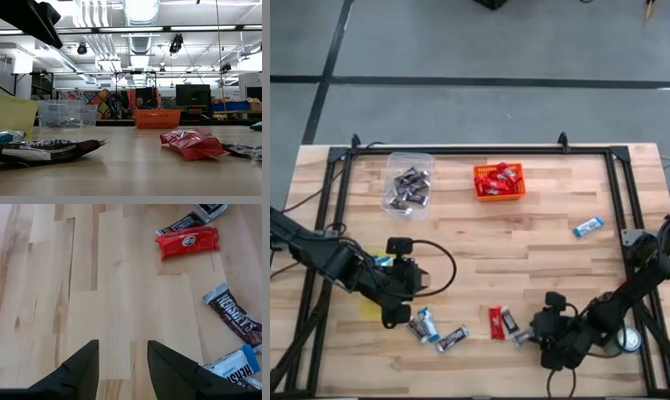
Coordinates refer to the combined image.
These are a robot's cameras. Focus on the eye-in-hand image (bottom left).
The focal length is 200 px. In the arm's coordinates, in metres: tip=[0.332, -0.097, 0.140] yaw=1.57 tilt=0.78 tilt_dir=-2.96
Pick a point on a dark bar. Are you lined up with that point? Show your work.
Dark bar: at (240, 318)
Spot straight below the gripper: (135, 376)
Gap right in the picture ≈ 0.126 m
Gap up in the picture ≈ 0.060 m
Picture right, in the arm's axes = (cos(yaw), sin(yaw)) = (cos(1.57), sin(1.57)) = (0.001, 1.000)
Picture up, in the arm's axes = (-sin(yaw), cos(yaw)) = (-1.000, 0.001)
Move = gap right × picture right + gap up × picture up = 0.126 × (0.001, 1.000) + 0.060 × (-1.000, 0.001) = (-0.060, 0.126) m
Target = tip + move = (0.332, -0.097) + (-0.060, 0.126) = (0.272, 0.029) m
Distance to move = √((-0.060)² + 0.126²) = 0.140 m
Lined up (within 0.02 m)? 0.140 ≥ 0.02, so no
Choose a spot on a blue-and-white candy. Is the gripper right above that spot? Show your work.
Blue-and-white candy: at (235, 370)
Spot straight below the gripper: (135, 376)
Gap right in the picture ≈ 0.106 m
Gap up in the picture ≈ 0.002 m
Picture right, in the arm's axes = (cos(yaw), sin(yaw)) = (cos(1.57), sin(1.57)) = (0.001, 1.000)
Picture up, in the arm's axes = (-sin(yaw), cos(yaw)) = (-1.000, 0.001)
Move = gap right × picture right + gap up × picture up = 0.106 × (0.001, 1.000) + 0.002 × (-1.000, 0.001) = (-0.002, 0.106) m
Target = tip + move = (0.332, -0.097) + (-0.002, 0.106) = (0.330, 0.009) m
Distance to move = √((-0.002)² + 0.106²) = 0.106 m
Lined up (within 0.02 m)? 0.106 ≥ 0.02, so no
